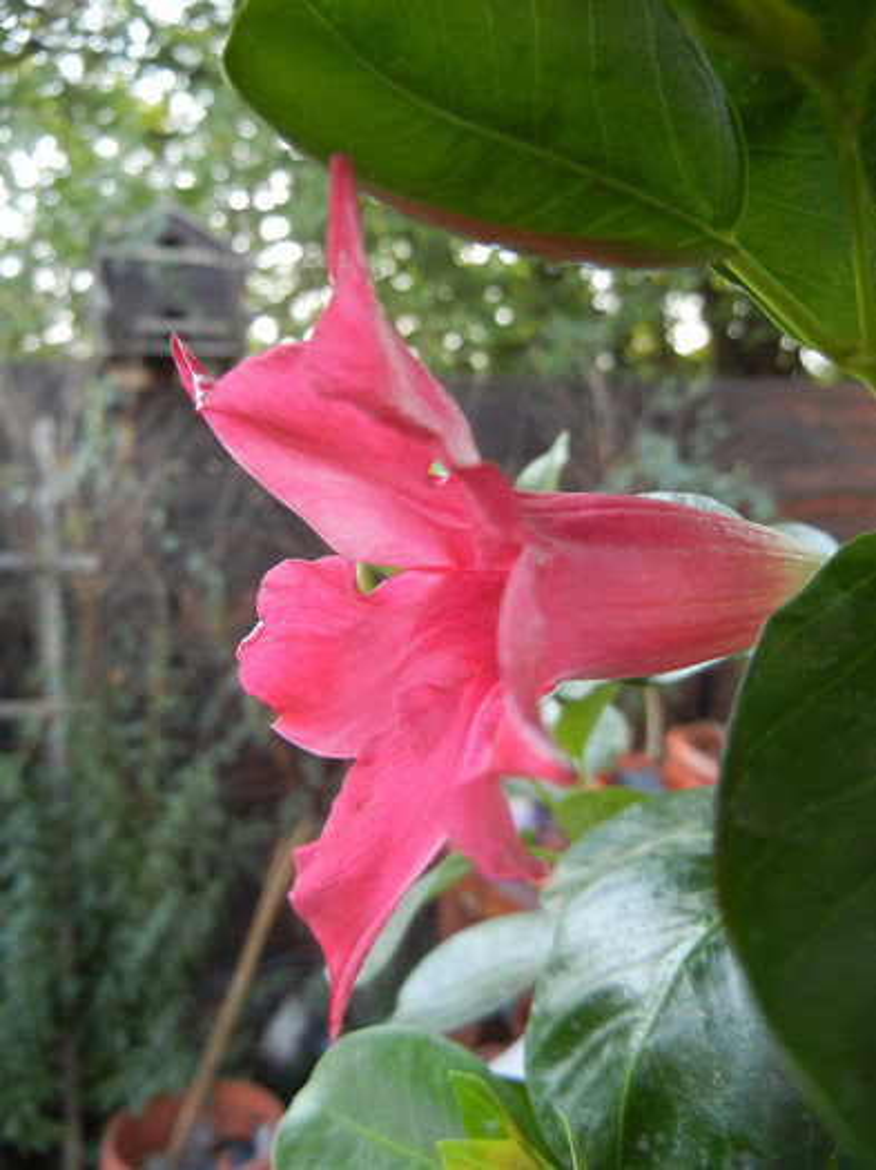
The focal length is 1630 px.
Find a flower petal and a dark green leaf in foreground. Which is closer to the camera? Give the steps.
Flower petal: pixel (346, 422), depth ≈ 15.1 cm
Dark green leaf in foreground: pixel (384, 1104), depth ≈ 21.1 cm
Compare the depths: 15.1 < 21.1
Closer to the camera: flower petal
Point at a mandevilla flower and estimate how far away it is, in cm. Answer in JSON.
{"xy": [442, 600], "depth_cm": 15.5}
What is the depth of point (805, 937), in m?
0.132
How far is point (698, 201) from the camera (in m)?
0.158
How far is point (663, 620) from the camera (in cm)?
15.2
